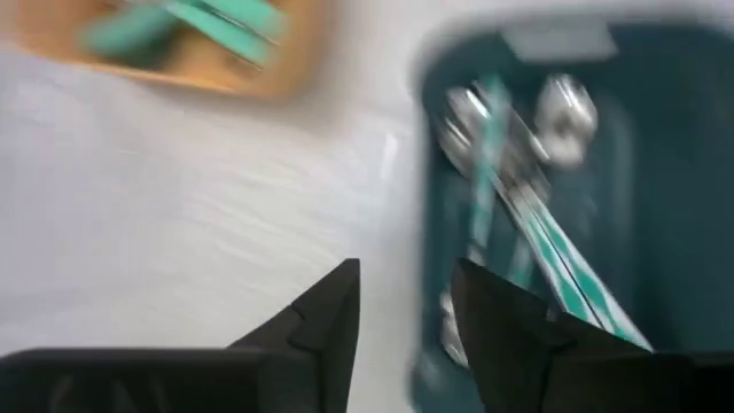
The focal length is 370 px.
Question: Which ways, and how much each, should the gripper shift so its fingertips land on the dark teal bin at [677, 149]? Use m. Count right and down and forward as positive.
Answer: [0.150, -0.017, 0.094]

